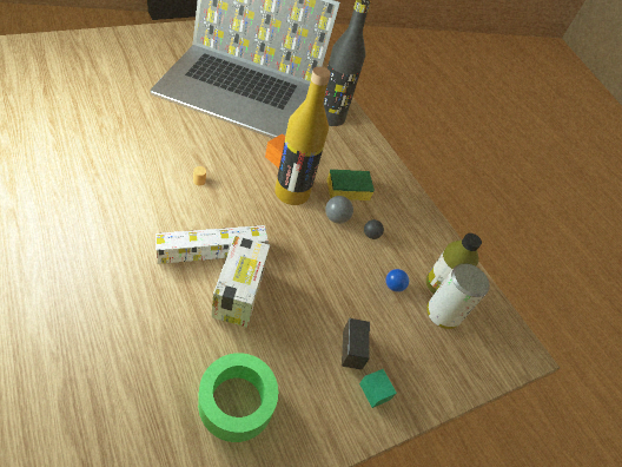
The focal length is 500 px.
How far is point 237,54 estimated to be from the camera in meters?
1.291

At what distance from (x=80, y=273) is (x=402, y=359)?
57.3cm

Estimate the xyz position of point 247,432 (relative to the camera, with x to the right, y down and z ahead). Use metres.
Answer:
(-0.089, 0.277, 0.711)

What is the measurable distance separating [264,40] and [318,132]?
489 mm

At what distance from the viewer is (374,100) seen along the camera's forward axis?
275.2cm

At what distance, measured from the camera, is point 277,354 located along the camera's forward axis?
835 mm

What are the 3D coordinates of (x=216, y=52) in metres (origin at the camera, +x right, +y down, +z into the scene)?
(-0.252, -0.481, 1.302)

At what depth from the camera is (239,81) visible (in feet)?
4.073

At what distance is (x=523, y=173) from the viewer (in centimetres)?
260.3

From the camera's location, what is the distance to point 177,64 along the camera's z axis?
1240 mm

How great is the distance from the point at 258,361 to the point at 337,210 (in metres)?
0.353

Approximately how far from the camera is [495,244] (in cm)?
225.9

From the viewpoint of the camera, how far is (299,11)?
1.191 m

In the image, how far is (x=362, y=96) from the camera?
9.051 feet

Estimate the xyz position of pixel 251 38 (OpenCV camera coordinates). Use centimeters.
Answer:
(-15.2, -49.9, 125.7)
